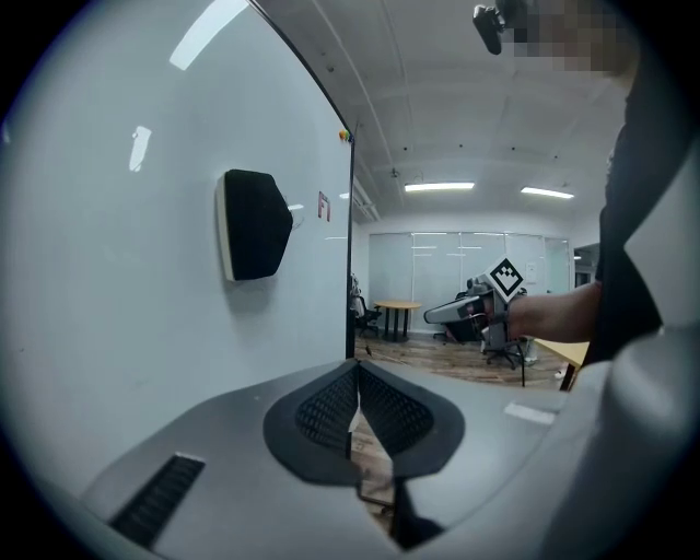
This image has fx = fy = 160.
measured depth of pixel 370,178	3.07 metres.
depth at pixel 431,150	2.50 metres.
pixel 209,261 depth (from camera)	0.13 metres.
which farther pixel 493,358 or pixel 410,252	Pixel 410,252.
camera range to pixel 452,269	3.43 metres.
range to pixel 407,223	3.83 metres.
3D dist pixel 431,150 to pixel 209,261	3.78 metres.
